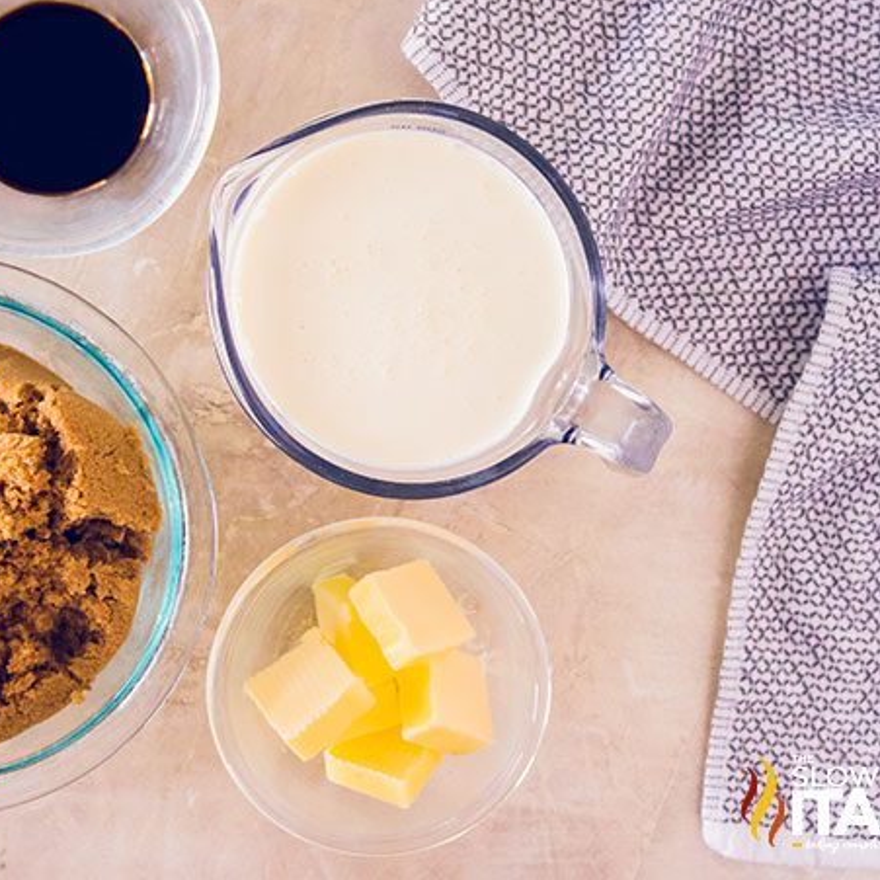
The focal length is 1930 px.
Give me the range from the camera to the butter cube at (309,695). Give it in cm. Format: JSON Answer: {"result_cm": 59.2}
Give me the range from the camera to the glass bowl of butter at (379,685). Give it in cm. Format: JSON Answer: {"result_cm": 60.1}
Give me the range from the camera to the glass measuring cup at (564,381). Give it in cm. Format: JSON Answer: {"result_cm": 55.1}
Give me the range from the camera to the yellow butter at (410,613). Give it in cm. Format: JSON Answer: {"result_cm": 58.2}
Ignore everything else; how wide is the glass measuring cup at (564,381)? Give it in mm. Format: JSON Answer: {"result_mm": 109}
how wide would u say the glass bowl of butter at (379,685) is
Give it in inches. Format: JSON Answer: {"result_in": 4.2}
